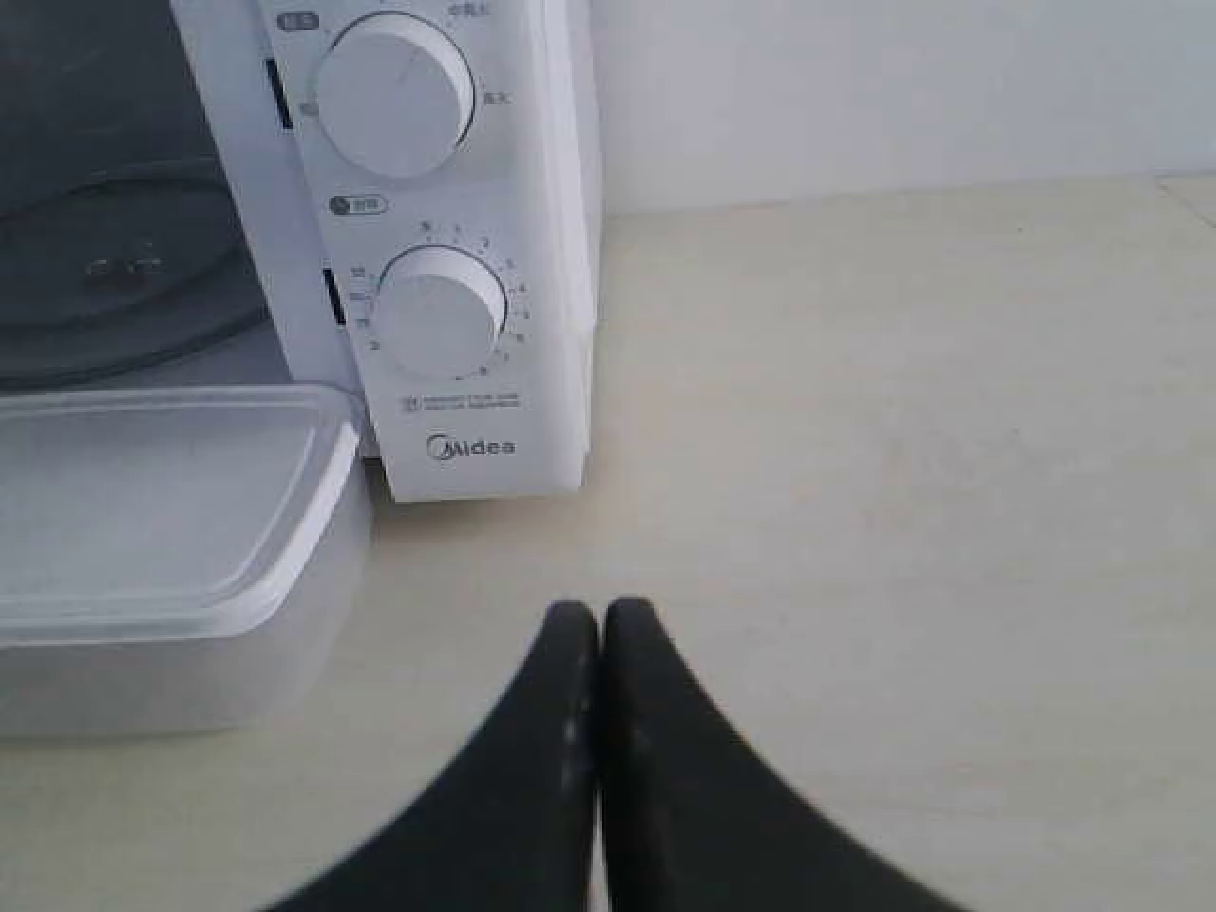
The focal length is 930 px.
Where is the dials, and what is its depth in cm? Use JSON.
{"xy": [441, 310], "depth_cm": 32.6}
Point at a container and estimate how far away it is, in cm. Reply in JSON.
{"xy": [162, 542], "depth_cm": 31.2}
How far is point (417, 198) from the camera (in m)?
0.312
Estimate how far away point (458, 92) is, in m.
0.282
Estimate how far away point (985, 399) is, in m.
0.450
